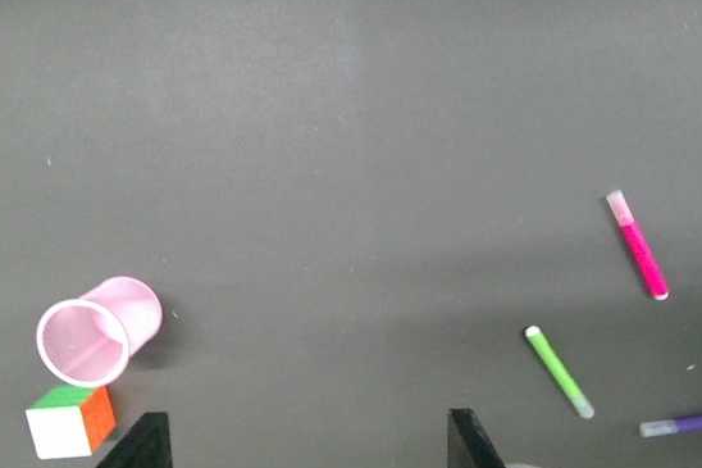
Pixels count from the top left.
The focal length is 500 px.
If this photo were rotated a quarter turn clockwise, which part would the cup end up in, bottom or top? Answer: top
Hooking the cup and towing it rightward across the picture would take it which way, away from the centre or toward the centre? Answer: toward the centre
